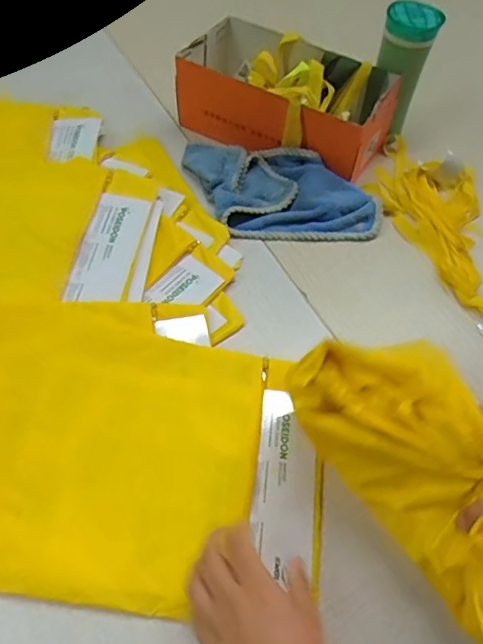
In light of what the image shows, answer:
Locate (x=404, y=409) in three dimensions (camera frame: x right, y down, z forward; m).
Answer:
(0.130, 0.070, 0.396)

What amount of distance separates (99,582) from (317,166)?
22.22 inches

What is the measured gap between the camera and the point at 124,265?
608 millimetres

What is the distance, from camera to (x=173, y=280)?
2.033 feet

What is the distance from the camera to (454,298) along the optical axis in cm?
63.9

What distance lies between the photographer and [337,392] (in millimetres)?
398

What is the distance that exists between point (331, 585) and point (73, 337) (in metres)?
0.36

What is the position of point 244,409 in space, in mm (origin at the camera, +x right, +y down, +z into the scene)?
(3, 94, 532)

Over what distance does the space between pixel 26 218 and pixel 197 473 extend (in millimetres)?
385

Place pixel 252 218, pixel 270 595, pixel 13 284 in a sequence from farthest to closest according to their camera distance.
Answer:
pixel 252 218 → pixel 13 284 → pixel 270 595

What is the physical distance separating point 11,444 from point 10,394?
0.174 ft

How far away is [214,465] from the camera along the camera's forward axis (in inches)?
19.48

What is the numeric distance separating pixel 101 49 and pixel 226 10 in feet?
1.97

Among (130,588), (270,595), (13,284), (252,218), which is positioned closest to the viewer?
(270,595)

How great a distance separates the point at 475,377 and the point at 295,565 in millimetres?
322

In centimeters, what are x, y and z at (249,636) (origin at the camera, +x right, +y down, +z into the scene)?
(0.5, 21.4, 33.9)

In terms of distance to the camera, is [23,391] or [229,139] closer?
[23,391]

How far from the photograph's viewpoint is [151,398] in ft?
1.70

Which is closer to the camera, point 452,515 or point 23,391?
point 452,515

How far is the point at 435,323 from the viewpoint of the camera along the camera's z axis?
2.055 feet

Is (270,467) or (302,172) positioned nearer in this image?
(270,467)

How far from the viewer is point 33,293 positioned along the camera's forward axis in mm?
574

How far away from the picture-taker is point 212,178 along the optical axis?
2.338ft
